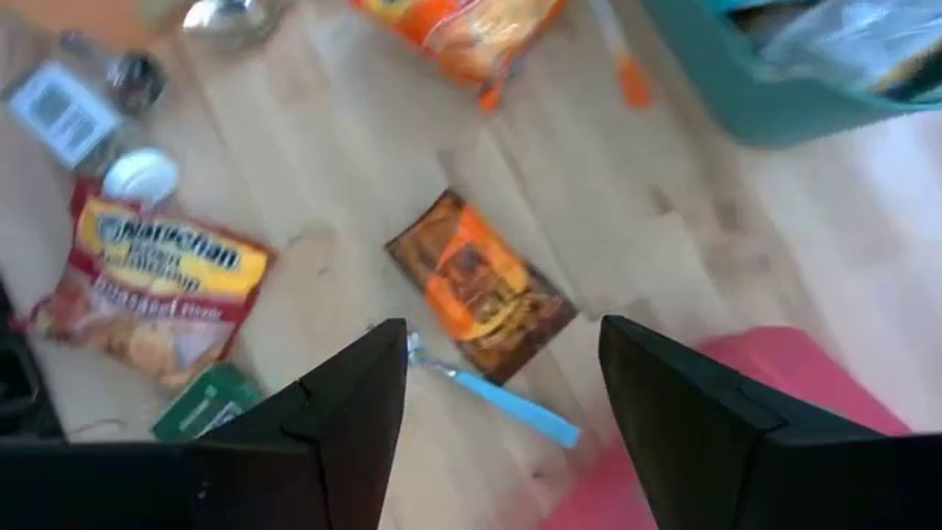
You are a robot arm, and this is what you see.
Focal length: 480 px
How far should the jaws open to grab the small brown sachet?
6.8 cm, roughly.
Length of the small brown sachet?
Best guess, 11.9 cm.
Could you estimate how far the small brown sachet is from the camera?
32.1 cm.
